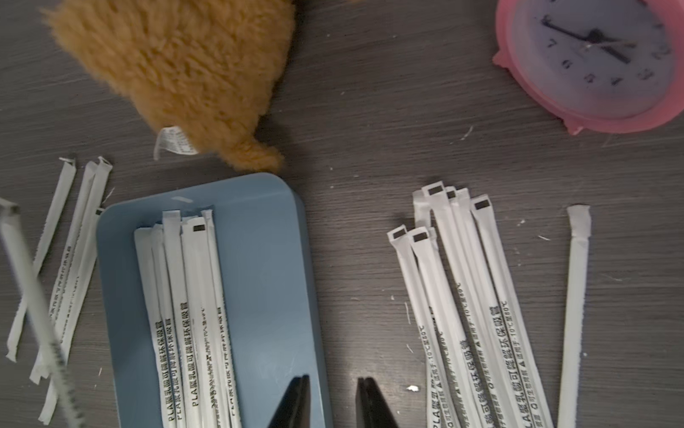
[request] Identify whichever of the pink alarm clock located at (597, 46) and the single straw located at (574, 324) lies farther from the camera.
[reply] the single straw
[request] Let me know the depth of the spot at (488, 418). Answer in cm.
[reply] 20.1 centimetres
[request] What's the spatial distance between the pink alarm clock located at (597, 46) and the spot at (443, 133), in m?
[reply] 0.091 metres
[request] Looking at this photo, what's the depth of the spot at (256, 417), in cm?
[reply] 24.8 centimetres
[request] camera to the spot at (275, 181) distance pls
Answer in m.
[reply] 0.215 metres
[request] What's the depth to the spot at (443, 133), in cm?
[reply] 21.8 centimetres
